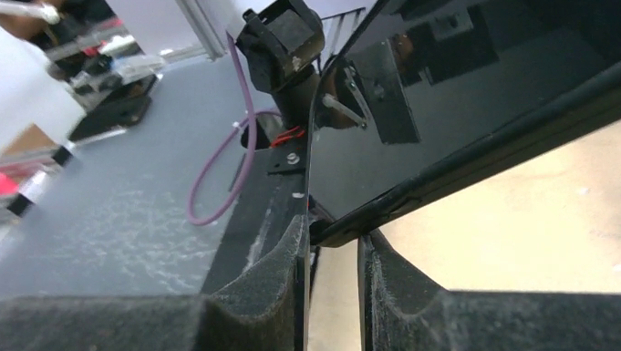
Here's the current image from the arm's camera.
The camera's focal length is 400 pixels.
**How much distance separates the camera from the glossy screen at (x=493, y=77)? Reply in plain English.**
The glossy screen at (x=493, y=77) has a depth from the camera of 3 in.

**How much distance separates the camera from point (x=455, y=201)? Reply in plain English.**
Point (x=455, y=201) has a depth from the camera of 14 in.

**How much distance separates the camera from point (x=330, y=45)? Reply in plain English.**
Point (x=330, y=45) has a depth from the camera of 25 in.

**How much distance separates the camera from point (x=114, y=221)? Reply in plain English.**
Point (x=114, y=221) has a depth from the camera of 21 in.

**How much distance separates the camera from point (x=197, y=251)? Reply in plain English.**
Point (x=197, y=251) has a depth from the camera of 17 in.

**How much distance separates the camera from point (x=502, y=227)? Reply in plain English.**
Point (x=502, y=227) has a depth from the camera of 12 in.

